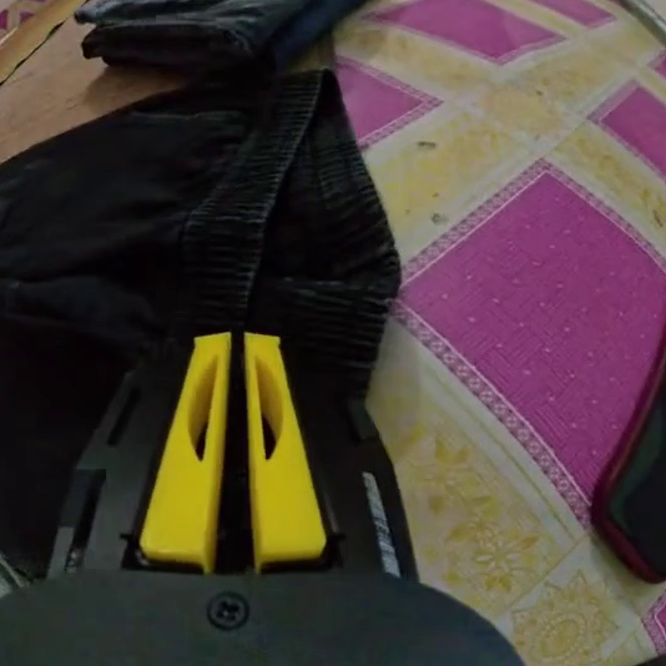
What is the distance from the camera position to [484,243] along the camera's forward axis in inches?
9.07

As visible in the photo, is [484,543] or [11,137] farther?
[11,137]

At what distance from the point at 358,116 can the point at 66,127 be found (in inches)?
16.73

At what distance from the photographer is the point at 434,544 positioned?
16.9 centimetres

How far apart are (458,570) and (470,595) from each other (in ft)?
0.058

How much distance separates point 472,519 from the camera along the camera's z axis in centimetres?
17.2

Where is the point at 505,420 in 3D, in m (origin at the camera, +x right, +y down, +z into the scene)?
(0.099, 0.047, 0.188)

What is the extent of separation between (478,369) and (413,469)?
0.067 metres

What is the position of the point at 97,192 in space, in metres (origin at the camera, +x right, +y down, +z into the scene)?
(-0.224, -0.143, 0.279)

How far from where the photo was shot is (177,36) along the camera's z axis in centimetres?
28.1

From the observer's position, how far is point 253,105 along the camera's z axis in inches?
11.67

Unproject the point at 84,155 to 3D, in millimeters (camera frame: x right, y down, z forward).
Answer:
(-275, -213, 308)

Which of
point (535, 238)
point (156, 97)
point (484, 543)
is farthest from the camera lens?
point (156, 97)

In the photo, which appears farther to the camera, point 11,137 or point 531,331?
point 11,137

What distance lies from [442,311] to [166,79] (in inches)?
17.07

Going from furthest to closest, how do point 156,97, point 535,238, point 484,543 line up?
point 156,97 > point 535,238 > point 484,543

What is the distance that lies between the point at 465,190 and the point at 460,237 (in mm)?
45

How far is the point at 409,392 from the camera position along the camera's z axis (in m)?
0.200

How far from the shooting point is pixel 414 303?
21.9 centimetres

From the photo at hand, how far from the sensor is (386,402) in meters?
0.199

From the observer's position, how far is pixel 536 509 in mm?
170

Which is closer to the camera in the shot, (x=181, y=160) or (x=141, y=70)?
(x=181, y=160)

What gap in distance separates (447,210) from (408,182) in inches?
1.45
